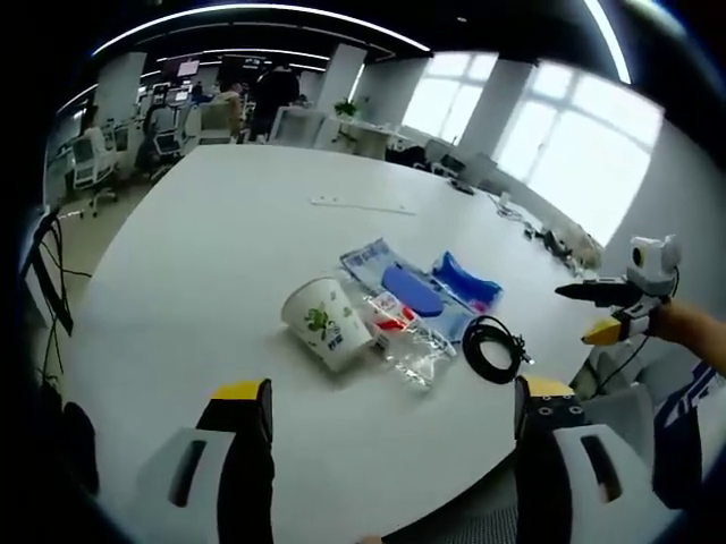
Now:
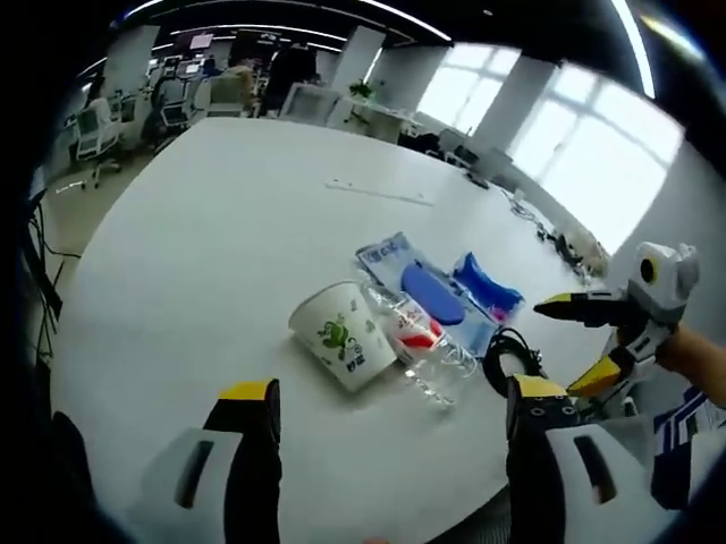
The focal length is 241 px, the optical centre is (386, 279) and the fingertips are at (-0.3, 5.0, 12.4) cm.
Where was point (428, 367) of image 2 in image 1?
[406, 351]
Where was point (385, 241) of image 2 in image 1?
[366, 247]
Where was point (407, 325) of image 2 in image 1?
[382, 311]
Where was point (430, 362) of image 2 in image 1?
[407, 346]
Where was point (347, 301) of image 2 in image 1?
[327, 292]
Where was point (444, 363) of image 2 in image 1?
[418, 344]
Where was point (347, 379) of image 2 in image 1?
[330, 358]
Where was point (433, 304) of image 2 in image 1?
[412, 299]
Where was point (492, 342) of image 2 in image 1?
[472, 330]
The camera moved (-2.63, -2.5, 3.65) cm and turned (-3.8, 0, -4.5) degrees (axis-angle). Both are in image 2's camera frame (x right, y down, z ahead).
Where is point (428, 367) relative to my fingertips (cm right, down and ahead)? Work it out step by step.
Match in image 1: (406, 351)
Lens distortion: too large to triangulate
Depth ≈ 21.5 cm
Right of the camera ≈ 3.9 cm
Down from the camera ≈ 8.4 cm
From the fingertips = (right, down, depth) − fingertips = (3.9, 8.4, 21.5) − (-0.3, 5.0, 12.4) = (4.2, 3.4, 9.1) cm
If I closed now, would that point be between the fingertips? no
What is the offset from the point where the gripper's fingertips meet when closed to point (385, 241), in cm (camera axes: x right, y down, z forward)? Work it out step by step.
Match in image 1: (366, 247)
Lens distortion: small
Corrected for the turn = (366, 247) rotated by (3.8, 0, 4.5) degrees = (369, 229)
Parallax in x = 369 − 385 = -16 px
Pixels from centre = 369 − 386 = -17 px
Depth = (focal length × move right − pixels from centre × move ahead) / parallax = (241 × (-2.63) − (-17) × 3.65) / (-16) = (-633.83 − (-62.05)) / (-16) = -571.78 / (-16) = 35.7 cm
Right of the camera ≈ -0.3 cm
Down from the camera ≈ -5.6 cm
From the fingertips = (right, down, depth) − fingertips = (-0.3, -5.6, 35.7) − (-0.3, 5.0, 12.4) = (0.0, -10.6, 23.3) cm
If I closed now, would that point be between the fingertips? no
